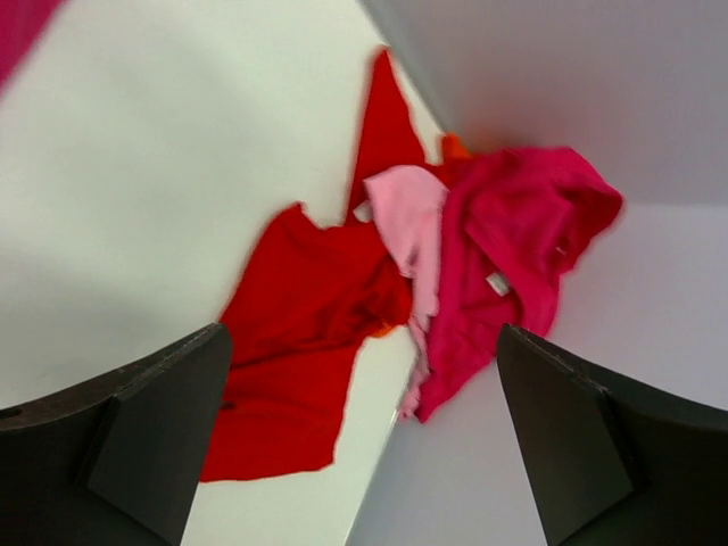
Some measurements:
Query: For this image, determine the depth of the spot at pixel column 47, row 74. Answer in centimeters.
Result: I'd say 25.8 cm.
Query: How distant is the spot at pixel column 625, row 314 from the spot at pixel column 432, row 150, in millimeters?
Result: ~305 mm
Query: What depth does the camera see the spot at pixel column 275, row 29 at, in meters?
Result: Its depth is about 0.368 m.
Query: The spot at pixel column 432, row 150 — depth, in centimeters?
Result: Approximately 55.1 cm.
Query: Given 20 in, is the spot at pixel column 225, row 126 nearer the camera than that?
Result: yes
